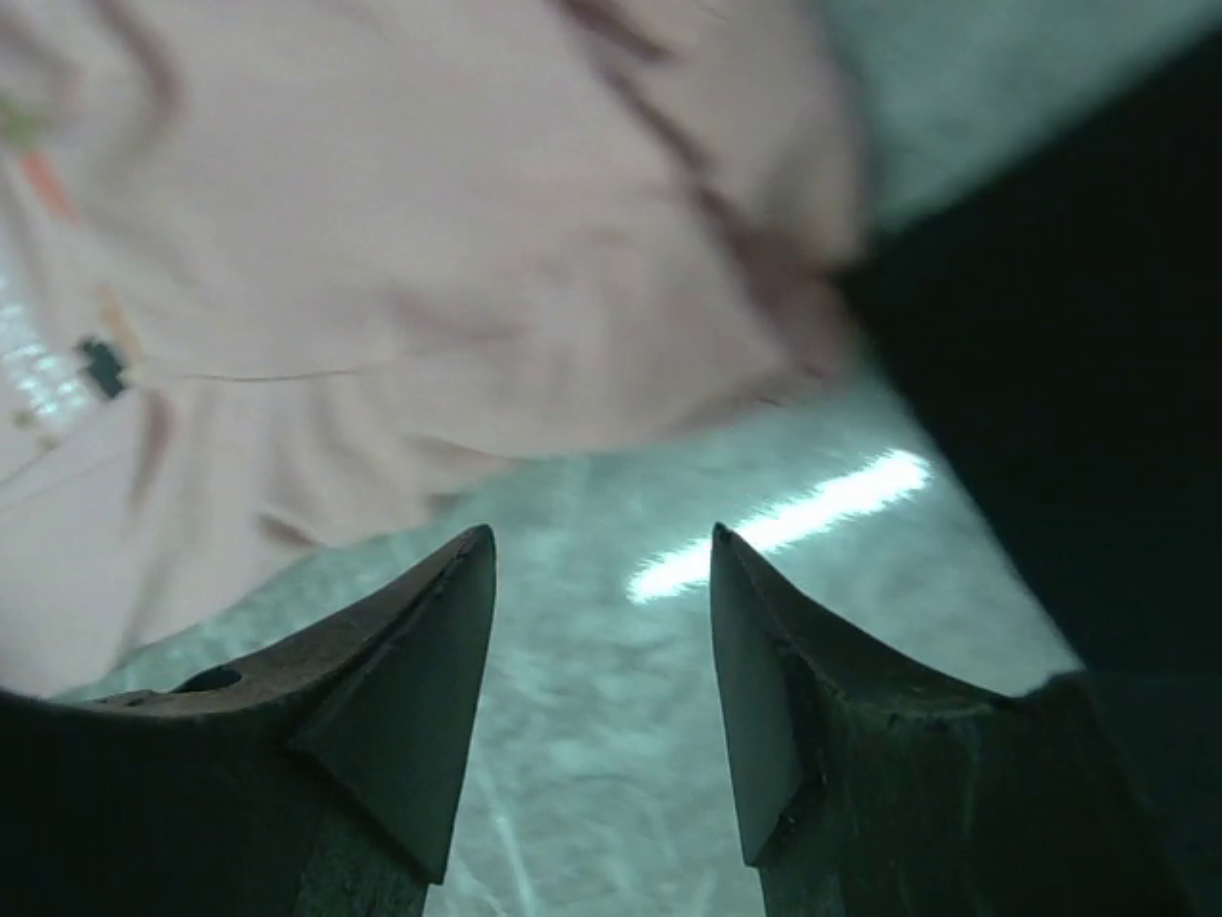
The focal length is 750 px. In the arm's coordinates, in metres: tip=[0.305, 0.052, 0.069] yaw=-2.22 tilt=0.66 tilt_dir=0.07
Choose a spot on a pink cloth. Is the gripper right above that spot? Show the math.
Pink cloth: at (405, 247)
Going straight down, the gripper lands at: (713, 444)
Error right in the picture ≈ -0.096 m
Error up in the picture ≈ 0.047 m
Picture right, in the arm's axes = (cos(yaw), sin(yaw)) = (cos(-2.22), sin(-2.22)) = (-0.605, -0.797)
Picture up, in the arm's axes = (-sin(yaw), cos(yaw)) = (0.797, -0.605)
Move = error right × picture right + error up × picture up = -0.096 × (-0.605, -0.797) + 0.047 × (0.797, -0.605) = (0.096, 0.048) m
Target = tip + move = (0.305, 0.052) + (0.096, 0.048) = (0.401, 0.100) m
Length of the move = √(0.096² + 0.048²) = 0.107 m
Lined up (within 0.02 m)? 0.107 ≥ 0.02, so no
